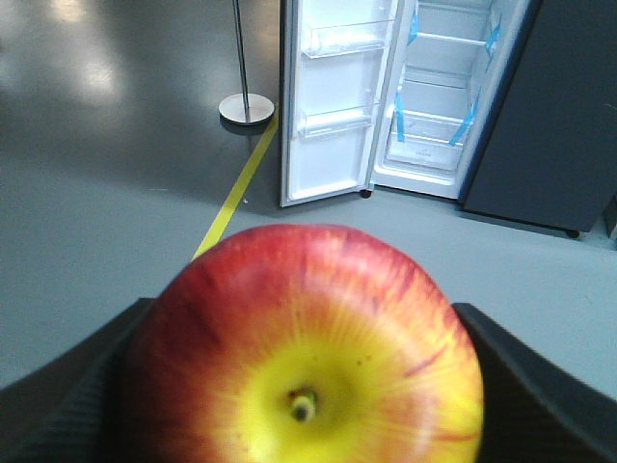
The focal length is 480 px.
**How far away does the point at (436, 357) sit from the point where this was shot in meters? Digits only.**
0.09

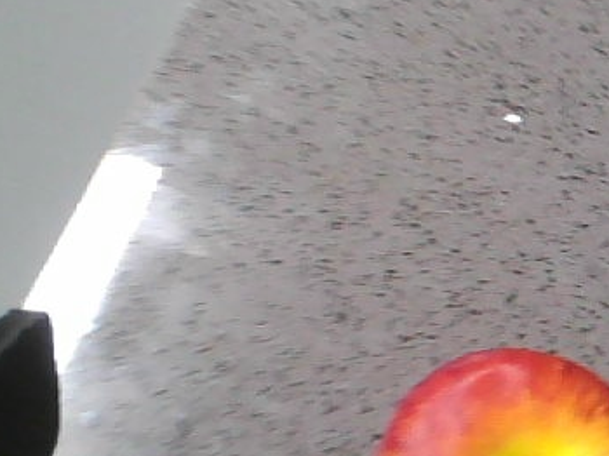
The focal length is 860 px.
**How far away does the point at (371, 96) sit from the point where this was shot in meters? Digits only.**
0.30

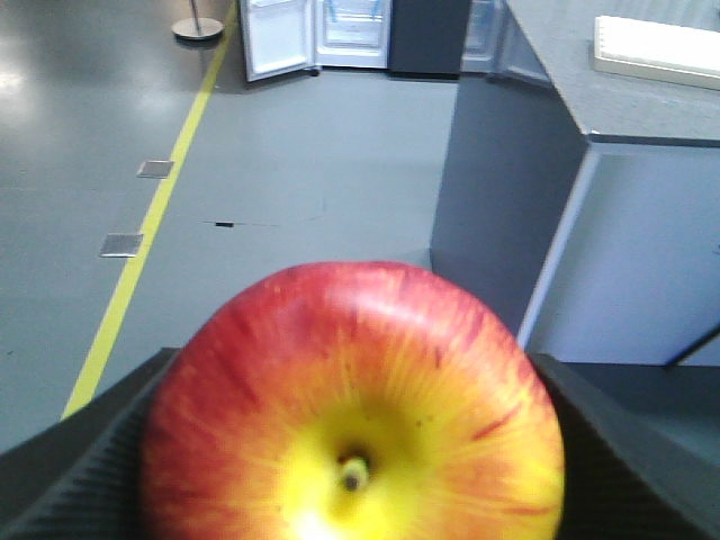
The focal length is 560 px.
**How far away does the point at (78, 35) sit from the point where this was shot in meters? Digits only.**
3.08

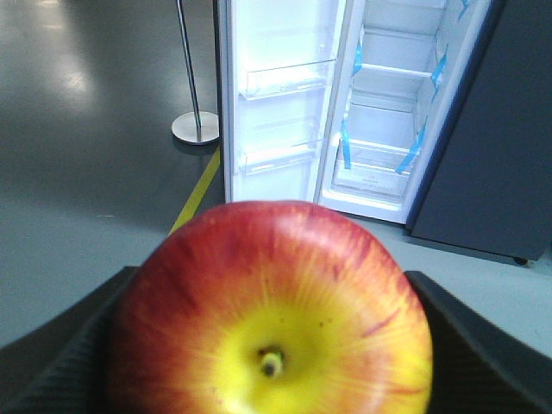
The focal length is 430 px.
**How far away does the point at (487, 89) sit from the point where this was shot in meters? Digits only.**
1.22

